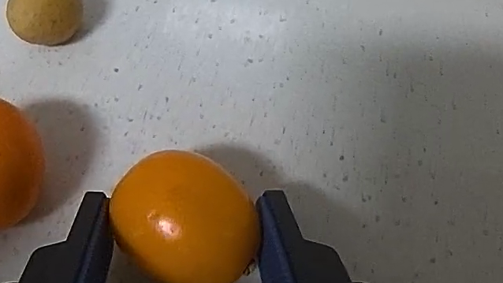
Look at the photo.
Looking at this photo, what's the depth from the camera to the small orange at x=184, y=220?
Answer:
101 mm
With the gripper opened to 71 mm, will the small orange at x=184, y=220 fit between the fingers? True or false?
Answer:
True
